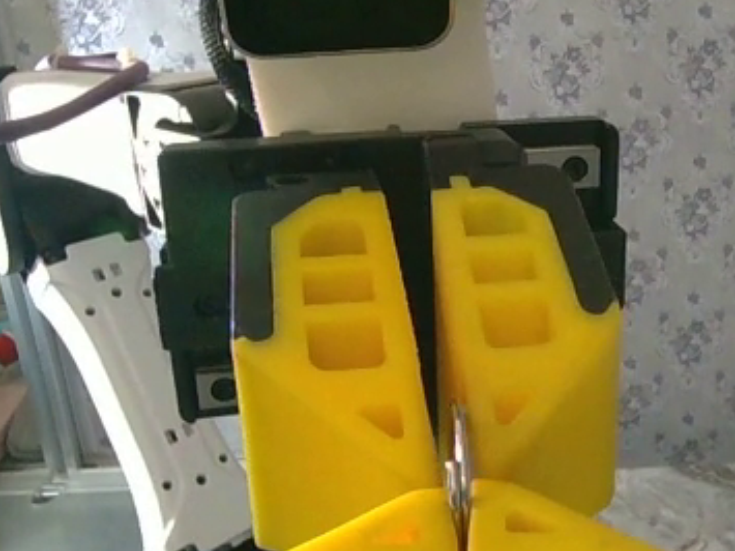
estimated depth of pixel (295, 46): 15.3 centimeters
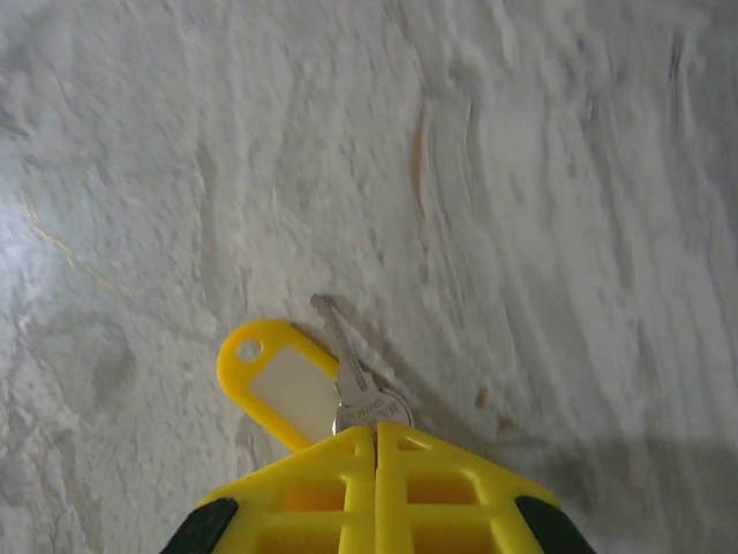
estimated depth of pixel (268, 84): 11.6 centimeters
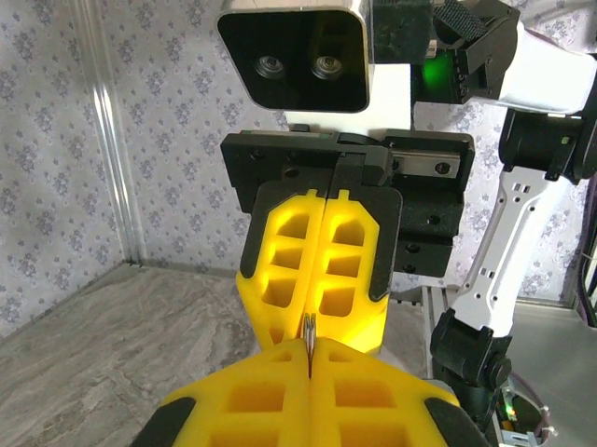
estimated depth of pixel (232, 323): 68.3 centimeters
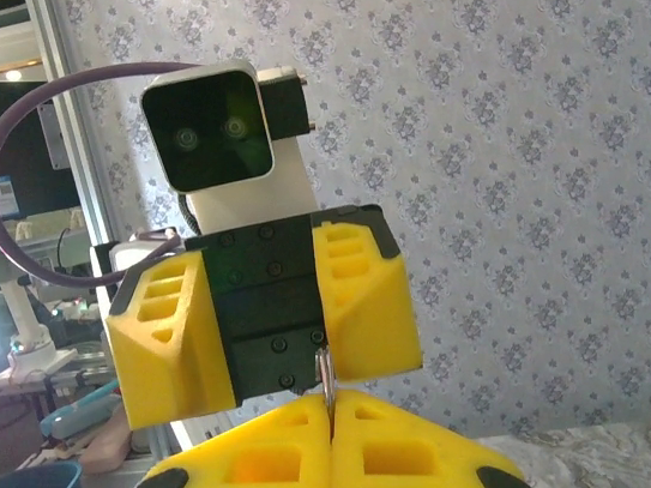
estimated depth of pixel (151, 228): 75.9 centimeters
